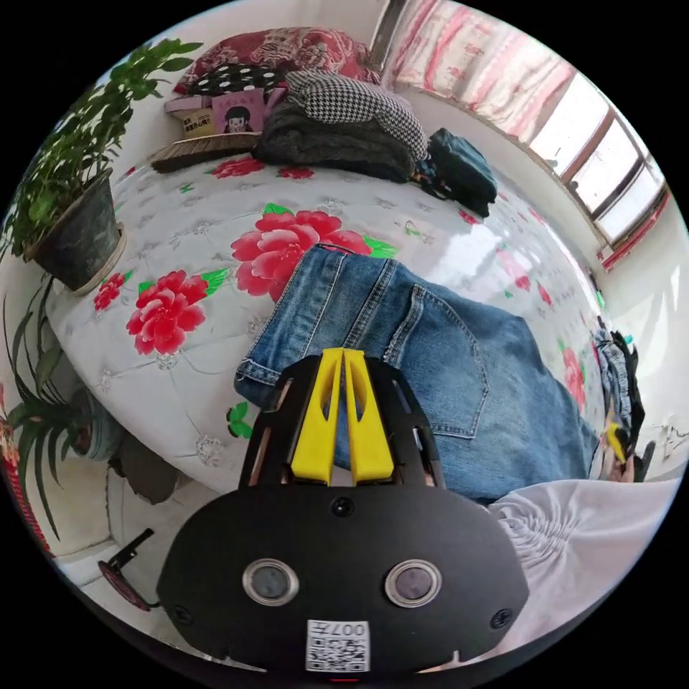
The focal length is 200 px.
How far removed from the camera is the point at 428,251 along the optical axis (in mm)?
354

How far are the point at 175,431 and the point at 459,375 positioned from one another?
0.349m

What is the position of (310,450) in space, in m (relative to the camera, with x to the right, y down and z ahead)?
(-0.013, 0.036, 0.067)

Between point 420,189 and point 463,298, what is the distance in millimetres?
481

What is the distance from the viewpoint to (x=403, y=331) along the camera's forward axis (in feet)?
0.705

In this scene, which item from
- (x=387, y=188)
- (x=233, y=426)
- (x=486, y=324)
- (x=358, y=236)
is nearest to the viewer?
(x=233, y=426)

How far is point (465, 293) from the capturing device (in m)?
0.336

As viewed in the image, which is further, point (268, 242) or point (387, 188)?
point (387, 188)

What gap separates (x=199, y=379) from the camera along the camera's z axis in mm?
195

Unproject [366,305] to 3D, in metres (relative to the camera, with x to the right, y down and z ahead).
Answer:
(0.022, -0.049, 0.217)

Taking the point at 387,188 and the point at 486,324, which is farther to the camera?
the point at 387,188

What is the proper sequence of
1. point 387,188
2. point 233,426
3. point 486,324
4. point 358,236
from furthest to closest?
point 387,188
point 358,236
point 486,324
point 233,426

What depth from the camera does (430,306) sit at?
22.1cm

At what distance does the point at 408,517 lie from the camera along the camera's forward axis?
4.2 centimetres

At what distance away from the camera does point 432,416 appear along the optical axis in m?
0.204

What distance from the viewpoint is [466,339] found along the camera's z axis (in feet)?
0.802

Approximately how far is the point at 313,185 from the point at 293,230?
0.180 metres

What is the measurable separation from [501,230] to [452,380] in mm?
704

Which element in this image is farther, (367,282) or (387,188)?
(387,188)

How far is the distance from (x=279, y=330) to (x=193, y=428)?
0.148m

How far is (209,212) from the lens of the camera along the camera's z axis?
286 mm

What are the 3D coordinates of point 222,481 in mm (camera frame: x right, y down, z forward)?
(-134, 142, 164)

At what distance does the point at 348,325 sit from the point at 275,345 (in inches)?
3.11
